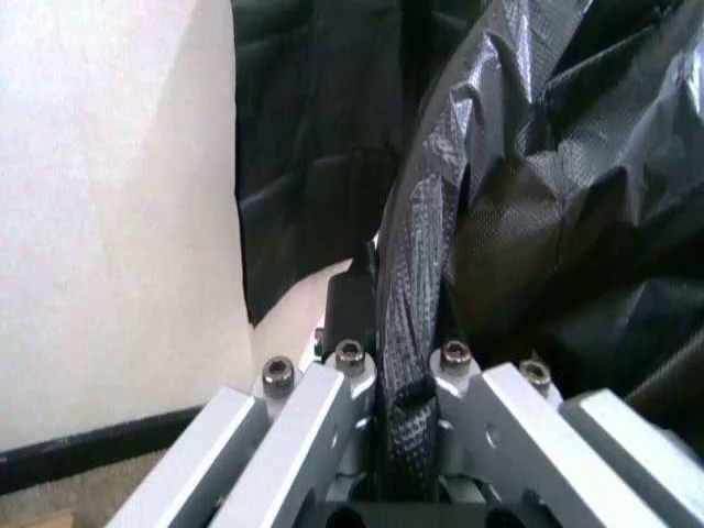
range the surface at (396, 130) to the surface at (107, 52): 278 mm
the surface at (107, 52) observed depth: 299 mm
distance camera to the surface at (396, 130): 395 mm
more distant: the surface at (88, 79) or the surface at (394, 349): the surface at (88, 79)
